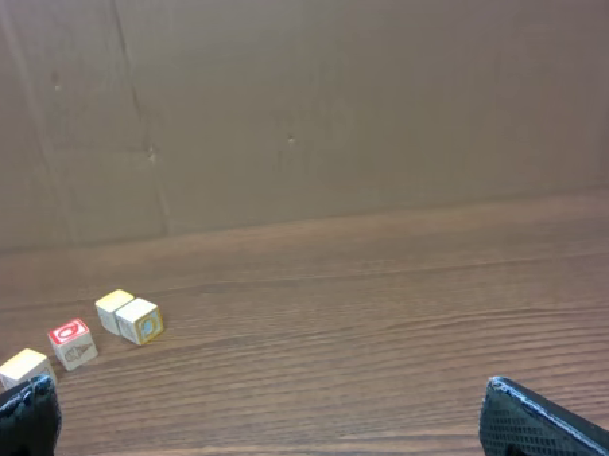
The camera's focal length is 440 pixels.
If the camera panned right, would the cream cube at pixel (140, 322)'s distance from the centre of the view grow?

yes

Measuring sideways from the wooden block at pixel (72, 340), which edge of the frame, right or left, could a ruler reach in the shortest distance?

left

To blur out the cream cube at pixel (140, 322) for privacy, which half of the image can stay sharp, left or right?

right

